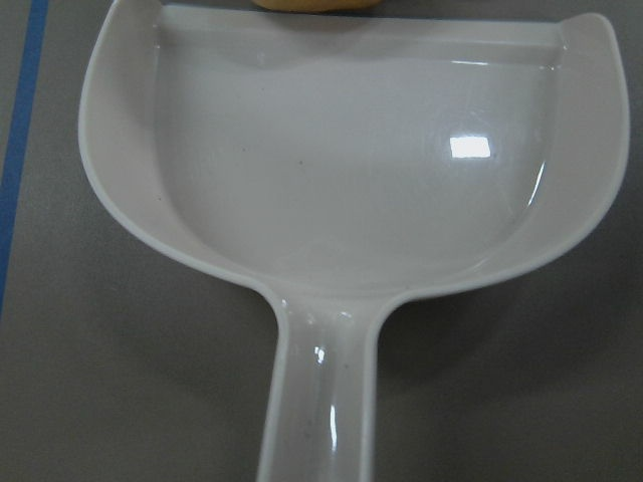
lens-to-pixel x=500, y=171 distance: 22.5 centimetres
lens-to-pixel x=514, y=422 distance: 19.6 centimetres
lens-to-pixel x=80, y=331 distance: 21.3 centimetres
